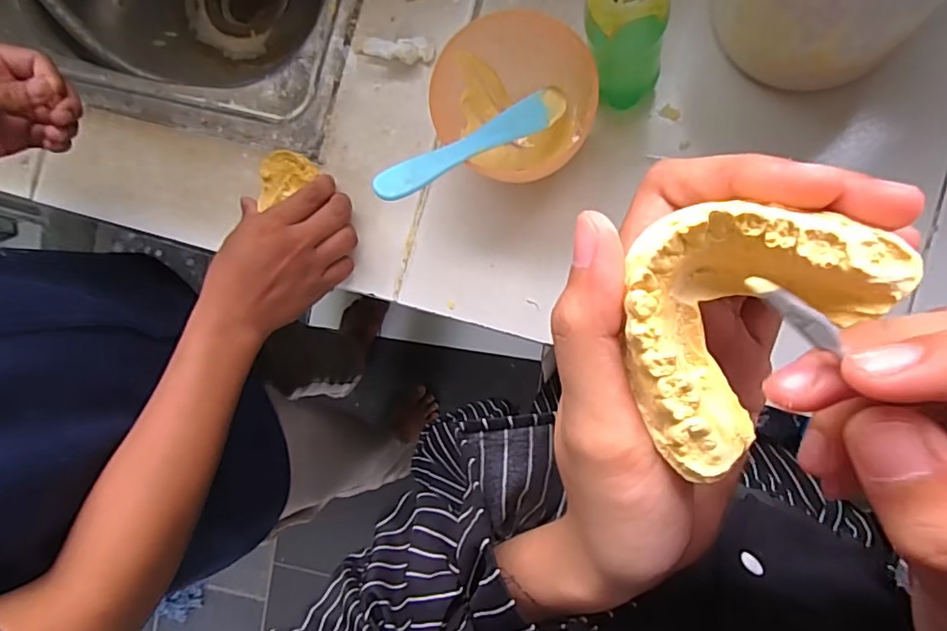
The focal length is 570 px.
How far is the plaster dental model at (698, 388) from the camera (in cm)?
13.8
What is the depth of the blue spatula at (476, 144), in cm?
41.7
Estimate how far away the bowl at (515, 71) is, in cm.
44.0
